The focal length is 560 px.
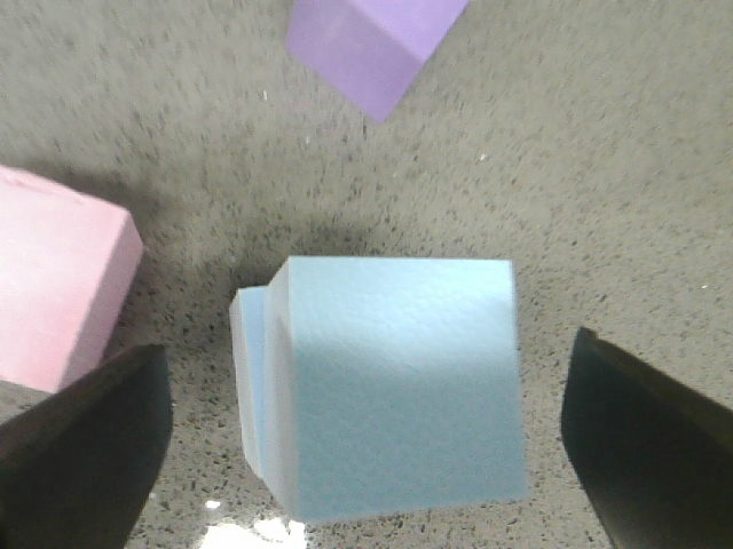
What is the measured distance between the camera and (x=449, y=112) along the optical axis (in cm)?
29.4

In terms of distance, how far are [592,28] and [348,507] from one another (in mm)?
310

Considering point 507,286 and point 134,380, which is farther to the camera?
point 507,286

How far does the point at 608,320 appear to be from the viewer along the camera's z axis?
0.967 feet

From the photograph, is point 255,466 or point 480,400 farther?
point 255,466

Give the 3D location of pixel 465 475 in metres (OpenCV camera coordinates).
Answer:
(0.023, 0.053, 0.133)

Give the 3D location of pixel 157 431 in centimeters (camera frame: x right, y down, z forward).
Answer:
(-3.4, 3.0, 9.2)

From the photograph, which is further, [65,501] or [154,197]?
[154,197]

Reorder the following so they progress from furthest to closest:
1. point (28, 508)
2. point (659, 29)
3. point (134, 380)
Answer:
point (659, 29) → point (134, 380) → point (28, 508)

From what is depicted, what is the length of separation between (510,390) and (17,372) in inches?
5.50

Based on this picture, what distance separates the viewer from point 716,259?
1.059 ft

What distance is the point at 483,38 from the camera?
1.013 ft

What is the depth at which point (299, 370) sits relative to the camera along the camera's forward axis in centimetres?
12.7

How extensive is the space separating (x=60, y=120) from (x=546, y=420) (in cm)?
25.9

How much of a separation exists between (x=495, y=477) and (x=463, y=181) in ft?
0.58

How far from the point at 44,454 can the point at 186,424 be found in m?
0.17

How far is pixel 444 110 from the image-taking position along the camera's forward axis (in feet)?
0.96

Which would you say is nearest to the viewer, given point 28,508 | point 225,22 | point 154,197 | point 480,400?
point 28,508

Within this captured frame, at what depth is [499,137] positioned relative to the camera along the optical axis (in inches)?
11.78

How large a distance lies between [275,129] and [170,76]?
0.05 metres

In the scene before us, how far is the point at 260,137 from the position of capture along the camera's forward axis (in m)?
0.26

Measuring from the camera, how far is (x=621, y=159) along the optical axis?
0.32m

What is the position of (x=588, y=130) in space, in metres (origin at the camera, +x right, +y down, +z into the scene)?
(0.123, -0.066, 0.316)
